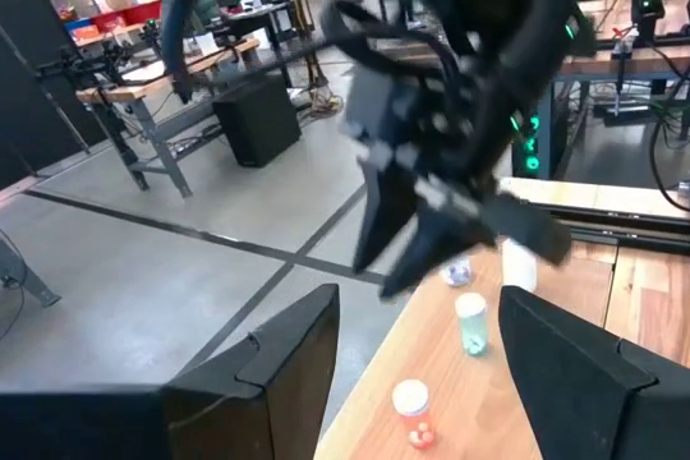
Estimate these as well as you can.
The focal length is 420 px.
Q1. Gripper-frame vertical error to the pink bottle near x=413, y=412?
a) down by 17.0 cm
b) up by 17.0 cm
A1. a)

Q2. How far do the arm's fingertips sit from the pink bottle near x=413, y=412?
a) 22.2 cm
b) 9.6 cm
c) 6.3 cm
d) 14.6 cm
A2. a)

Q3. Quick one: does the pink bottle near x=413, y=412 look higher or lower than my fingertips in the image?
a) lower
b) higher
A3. a)

